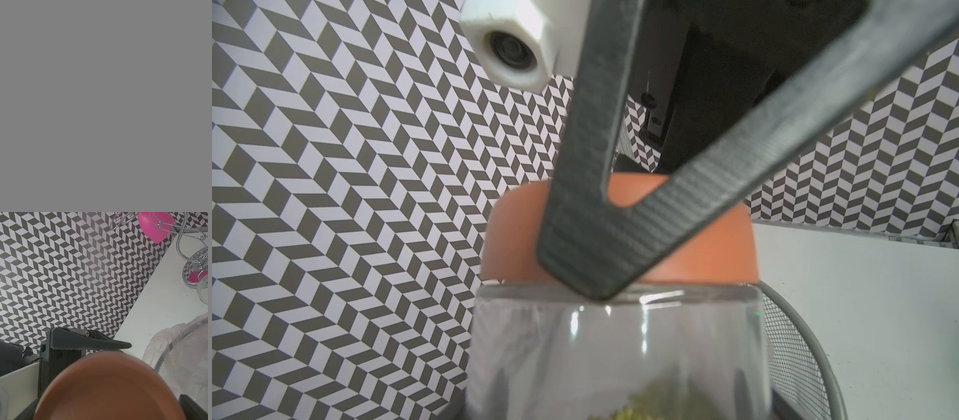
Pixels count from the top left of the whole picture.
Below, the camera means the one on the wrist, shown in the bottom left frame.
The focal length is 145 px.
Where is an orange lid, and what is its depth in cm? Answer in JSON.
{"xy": [108, 399], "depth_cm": 7.5}
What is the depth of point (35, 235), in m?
0.525
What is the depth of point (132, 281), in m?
0.754
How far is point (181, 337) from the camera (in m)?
0.215
